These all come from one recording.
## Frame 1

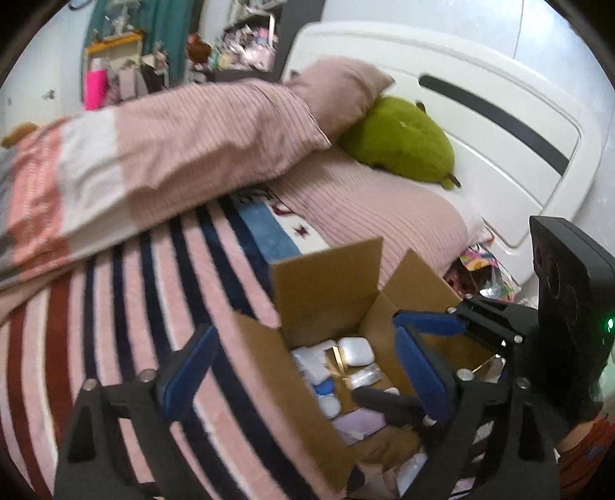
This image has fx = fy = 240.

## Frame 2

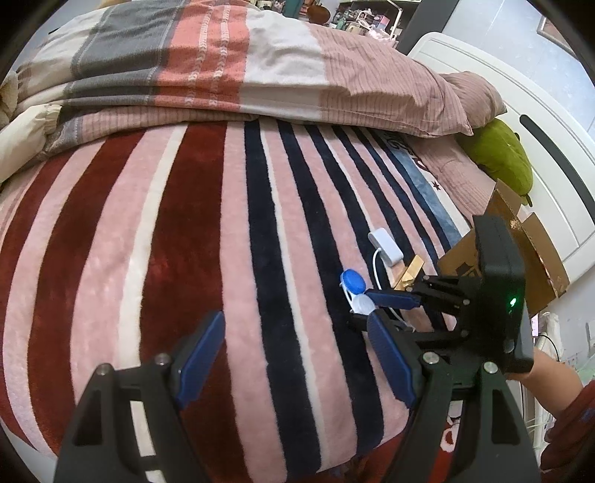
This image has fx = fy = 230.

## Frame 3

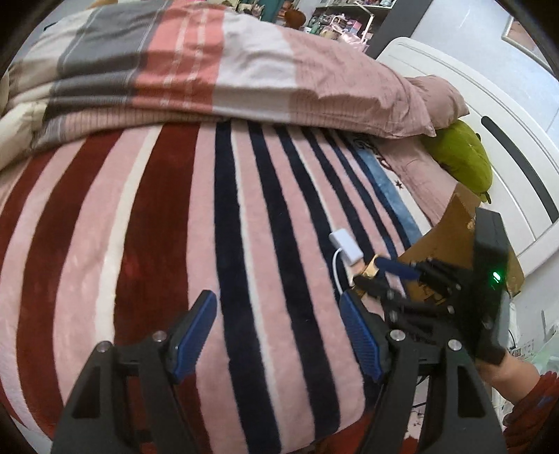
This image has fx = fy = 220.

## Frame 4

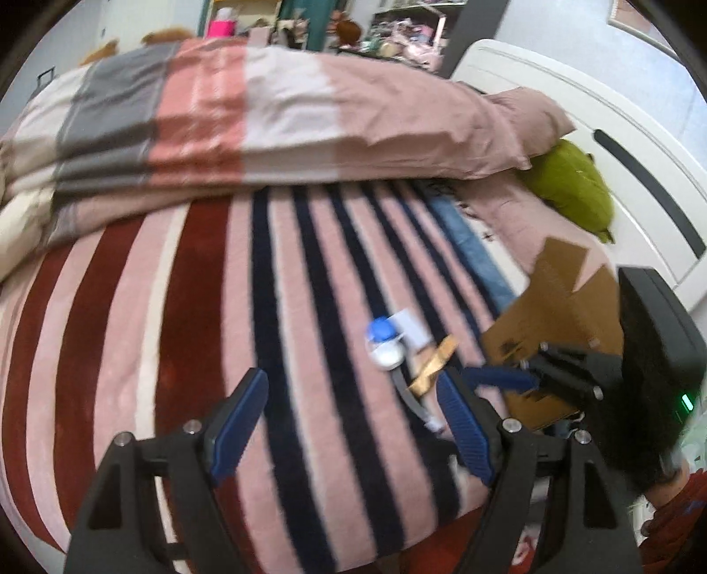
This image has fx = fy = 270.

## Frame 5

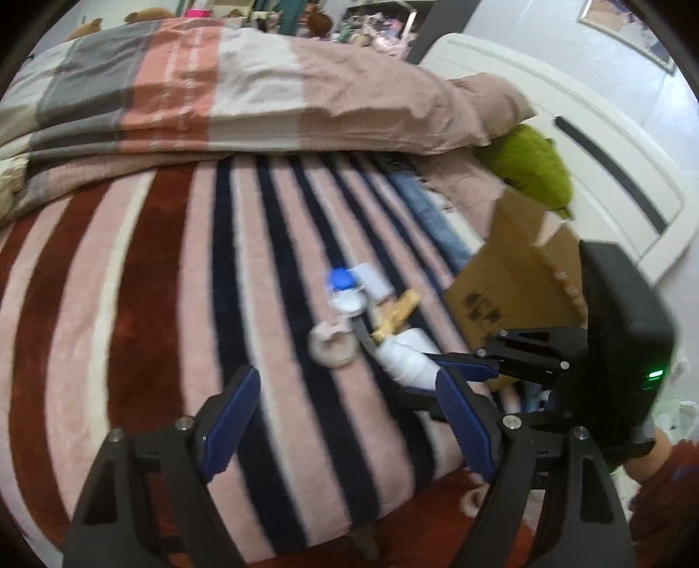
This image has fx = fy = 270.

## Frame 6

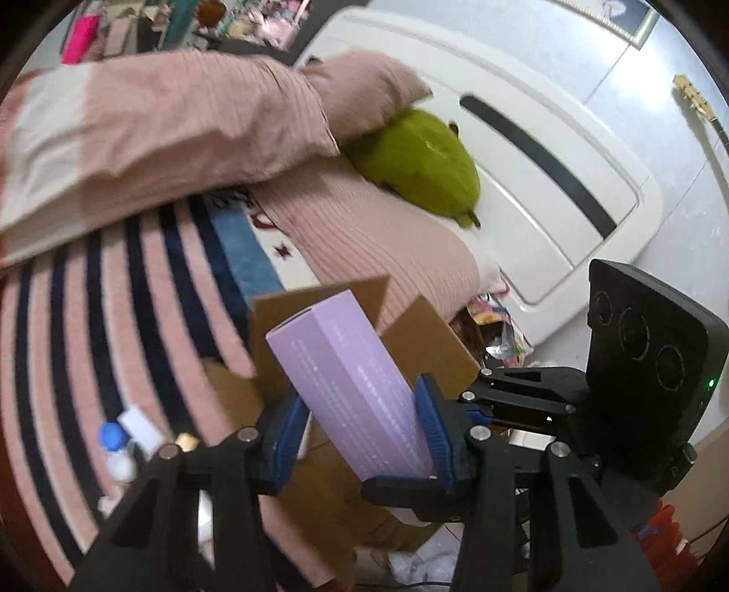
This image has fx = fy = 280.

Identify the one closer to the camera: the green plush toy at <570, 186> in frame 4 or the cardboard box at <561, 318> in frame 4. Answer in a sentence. The cardboard box is closest.
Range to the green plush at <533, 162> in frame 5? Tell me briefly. Roughly 54.8 centimetres from the viewpoint.
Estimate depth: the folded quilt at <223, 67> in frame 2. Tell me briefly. Maybe 29.4 centimetres.
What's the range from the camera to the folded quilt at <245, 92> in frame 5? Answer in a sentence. That's 33.2 centimetres.
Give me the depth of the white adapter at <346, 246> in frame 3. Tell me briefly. Roughly 29.1 centimetres from the viewpoint.
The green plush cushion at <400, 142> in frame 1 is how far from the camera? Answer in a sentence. The depth is 50.5 centimetres.
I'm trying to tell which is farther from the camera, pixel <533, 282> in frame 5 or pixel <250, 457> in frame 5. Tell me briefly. Pixel <533, 282> in frame 5, by depth.
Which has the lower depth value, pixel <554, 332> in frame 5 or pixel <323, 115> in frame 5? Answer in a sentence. Pretty sure it's pixel <554, 332> in frame 5.
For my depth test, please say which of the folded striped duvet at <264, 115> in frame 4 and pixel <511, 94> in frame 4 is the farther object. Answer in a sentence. My answer is pixel <511, 94> in frame 4.
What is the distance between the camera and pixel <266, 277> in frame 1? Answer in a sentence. Pixel <266, 277> in frame 1 sits about 40.1 centimetres away.
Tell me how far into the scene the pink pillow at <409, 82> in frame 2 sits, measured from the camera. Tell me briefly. 39.7 centimetres or so.
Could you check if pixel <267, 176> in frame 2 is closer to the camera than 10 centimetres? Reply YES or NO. NO.
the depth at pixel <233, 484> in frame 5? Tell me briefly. 14.8 centimetres or so.
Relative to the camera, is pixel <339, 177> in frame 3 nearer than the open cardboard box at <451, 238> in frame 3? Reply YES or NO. NO.
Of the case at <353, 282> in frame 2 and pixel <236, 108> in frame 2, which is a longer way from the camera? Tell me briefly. Probably pixel <236, 108> in frame 2.
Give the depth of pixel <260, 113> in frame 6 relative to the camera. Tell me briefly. 34.9 centimetres, roughly.
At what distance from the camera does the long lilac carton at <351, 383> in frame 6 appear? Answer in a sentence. That's 9.2 centimetres.
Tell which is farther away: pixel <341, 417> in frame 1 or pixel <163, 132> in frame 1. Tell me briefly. Looks like pixel <163, 132> in frame 1.
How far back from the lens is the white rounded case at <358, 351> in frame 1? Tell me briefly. Approximately 29.9 centimetres.
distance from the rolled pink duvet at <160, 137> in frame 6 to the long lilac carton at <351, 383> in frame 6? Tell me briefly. approx 42.5 centimetres
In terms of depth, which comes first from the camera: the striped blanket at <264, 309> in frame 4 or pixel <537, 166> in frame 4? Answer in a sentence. That would be the striped blanket at <264, 309> in frame 4.
